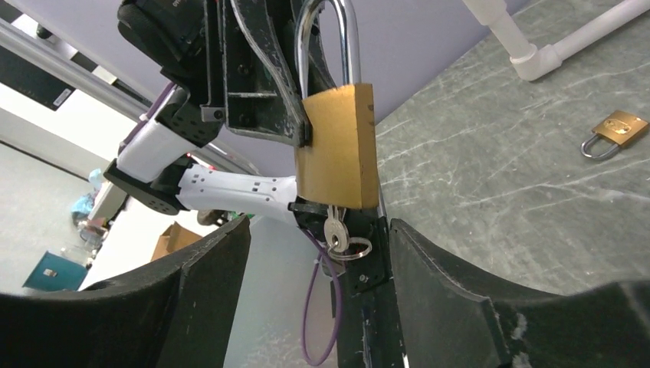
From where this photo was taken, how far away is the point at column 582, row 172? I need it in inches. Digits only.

14.3

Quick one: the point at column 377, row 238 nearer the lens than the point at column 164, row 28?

No

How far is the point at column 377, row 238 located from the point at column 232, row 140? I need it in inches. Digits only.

17.8

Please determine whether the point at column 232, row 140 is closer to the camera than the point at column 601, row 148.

No

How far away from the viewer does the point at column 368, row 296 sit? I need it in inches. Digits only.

19.4

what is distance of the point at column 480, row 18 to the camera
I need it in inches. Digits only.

16.1

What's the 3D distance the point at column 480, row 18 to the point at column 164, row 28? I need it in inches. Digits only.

14.1

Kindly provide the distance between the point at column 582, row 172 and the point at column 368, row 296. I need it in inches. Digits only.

12.4

